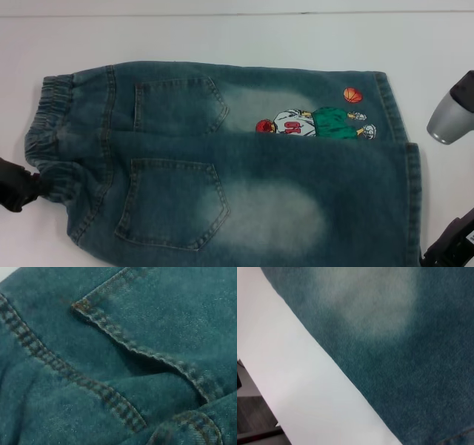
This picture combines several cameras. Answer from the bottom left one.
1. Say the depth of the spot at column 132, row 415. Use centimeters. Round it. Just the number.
26
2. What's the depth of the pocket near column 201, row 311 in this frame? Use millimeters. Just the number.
324
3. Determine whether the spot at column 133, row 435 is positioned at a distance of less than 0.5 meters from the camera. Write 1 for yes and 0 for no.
1
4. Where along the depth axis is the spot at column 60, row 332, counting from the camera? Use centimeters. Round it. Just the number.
30
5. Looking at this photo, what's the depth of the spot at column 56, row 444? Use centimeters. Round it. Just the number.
25
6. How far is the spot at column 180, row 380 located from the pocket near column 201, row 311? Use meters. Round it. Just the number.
0.06
